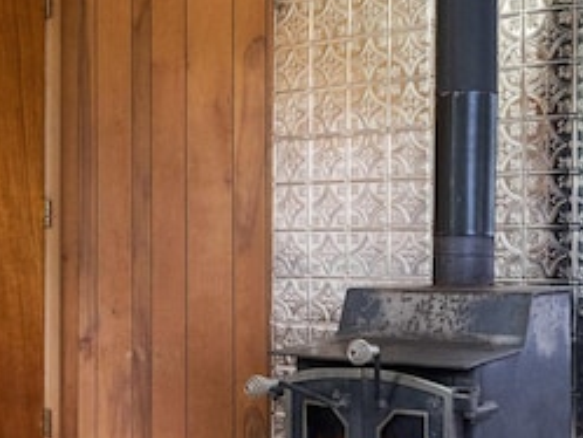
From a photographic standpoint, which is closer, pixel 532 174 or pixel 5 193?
pixel 532 174

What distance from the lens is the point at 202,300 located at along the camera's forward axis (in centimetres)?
329

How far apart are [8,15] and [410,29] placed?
1637 mm

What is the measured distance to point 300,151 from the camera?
9.90ft

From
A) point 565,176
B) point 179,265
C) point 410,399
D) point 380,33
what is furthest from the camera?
point 179,265

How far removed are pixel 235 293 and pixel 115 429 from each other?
2.71 ft

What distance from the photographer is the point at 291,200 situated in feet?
9.97

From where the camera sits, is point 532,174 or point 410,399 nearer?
point 410,399

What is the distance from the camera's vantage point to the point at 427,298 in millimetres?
2020

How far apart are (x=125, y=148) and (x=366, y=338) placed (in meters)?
1.81

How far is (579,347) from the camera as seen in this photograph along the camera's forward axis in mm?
2376

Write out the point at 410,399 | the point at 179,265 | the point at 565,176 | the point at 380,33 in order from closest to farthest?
the point at 410,399 < the point at 565,176 < the point at 380,33 < the point at 179,265

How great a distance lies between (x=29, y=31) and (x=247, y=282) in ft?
4.41

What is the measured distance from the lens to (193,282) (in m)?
3.33

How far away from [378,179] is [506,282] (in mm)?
560

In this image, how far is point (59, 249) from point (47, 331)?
33 cm

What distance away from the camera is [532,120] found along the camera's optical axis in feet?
8.13

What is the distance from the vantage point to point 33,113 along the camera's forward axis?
3.62 m

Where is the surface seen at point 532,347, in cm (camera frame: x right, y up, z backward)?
(55, -29, -192)

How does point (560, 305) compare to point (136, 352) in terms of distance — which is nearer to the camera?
point (560, 305)

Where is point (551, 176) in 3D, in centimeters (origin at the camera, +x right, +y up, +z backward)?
(75, 12, -244)

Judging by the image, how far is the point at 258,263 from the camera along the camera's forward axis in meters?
3.13

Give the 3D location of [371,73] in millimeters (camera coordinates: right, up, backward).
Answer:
(263, 471, -2857)
